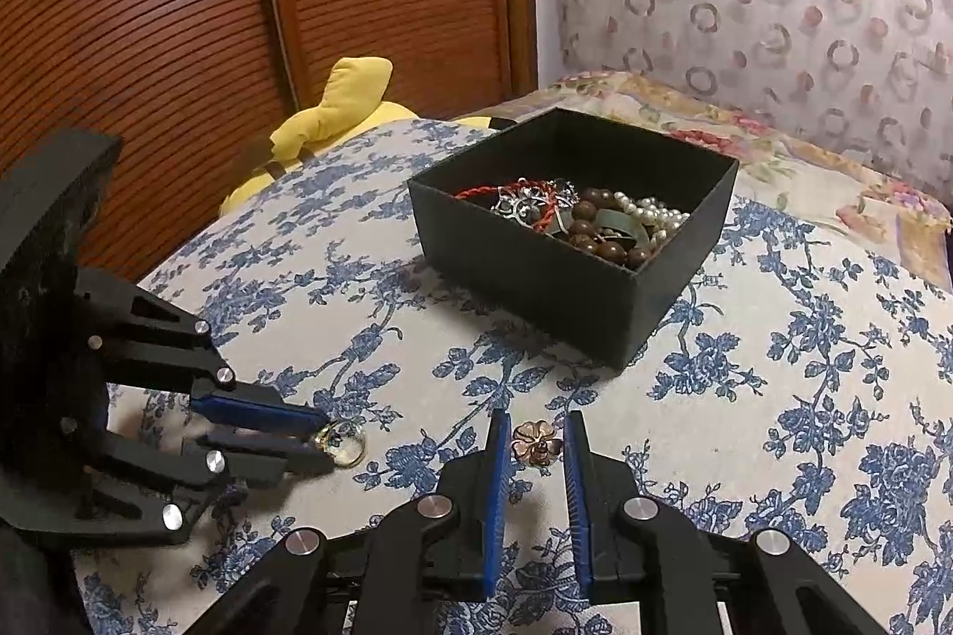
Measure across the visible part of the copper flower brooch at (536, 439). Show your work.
Real size ≈ 1.4 cm
Edges: (536, 421), (536, 467)
Size in pixels = 467 - 421 = 46 px
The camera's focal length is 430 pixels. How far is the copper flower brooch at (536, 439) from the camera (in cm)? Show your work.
Depth = focal length × real size / size in pixels = 430 × 1.4 / 46 = 13.1 cm
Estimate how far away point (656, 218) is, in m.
0.219
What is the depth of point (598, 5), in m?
1.694
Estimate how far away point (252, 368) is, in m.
0.193
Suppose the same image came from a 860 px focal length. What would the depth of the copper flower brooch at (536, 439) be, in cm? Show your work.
Depth = focal length × real size / size in pixels = 860 × 1.4 / 46 = 26.2 cm
